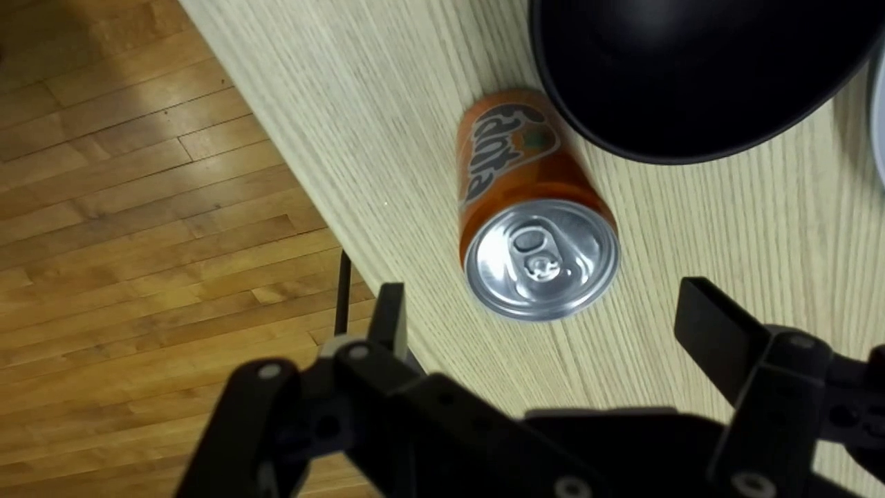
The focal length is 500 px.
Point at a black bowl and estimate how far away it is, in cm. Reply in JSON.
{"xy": [691, 83], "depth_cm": 21.7}
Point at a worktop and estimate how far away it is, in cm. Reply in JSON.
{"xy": [621, 339], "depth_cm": 34.5}
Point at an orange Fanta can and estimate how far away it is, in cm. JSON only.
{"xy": [536, 179], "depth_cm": 16.8}
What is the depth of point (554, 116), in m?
0.221
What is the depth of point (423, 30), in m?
0.229
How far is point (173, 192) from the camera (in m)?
1.122
